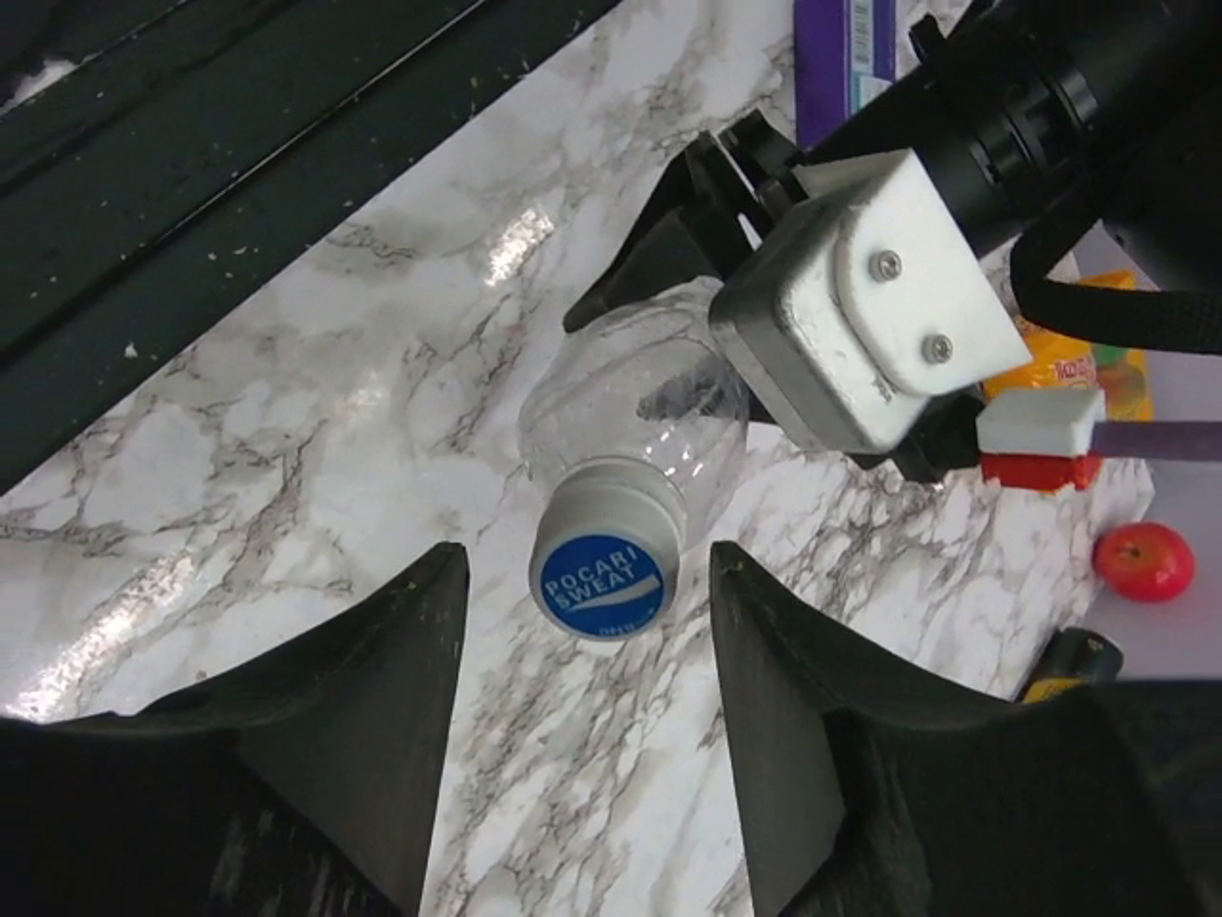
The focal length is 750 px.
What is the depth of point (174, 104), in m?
0.303
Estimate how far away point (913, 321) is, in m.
0.139
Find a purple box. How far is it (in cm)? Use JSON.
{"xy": [842, 37], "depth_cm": 44.4}
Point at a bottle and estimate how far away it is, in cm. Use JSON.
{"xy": [634, 421], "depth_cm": 17.9}
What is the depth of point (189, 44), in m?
0.302
